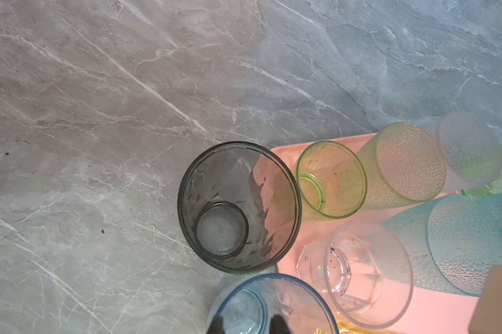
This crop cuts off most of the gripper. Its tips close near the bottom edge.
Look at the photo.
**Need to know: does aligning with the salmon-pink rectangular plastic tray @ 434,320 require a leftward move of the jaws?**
nope

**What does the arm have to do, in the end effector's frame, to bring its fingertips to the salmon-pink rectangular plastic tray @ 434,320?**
right: 21.9 centimetres, then down: 20.8 centimetres, then forward: 15.9 centimetres

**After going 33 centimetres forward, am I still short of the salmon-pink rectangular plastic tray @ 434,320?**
nope

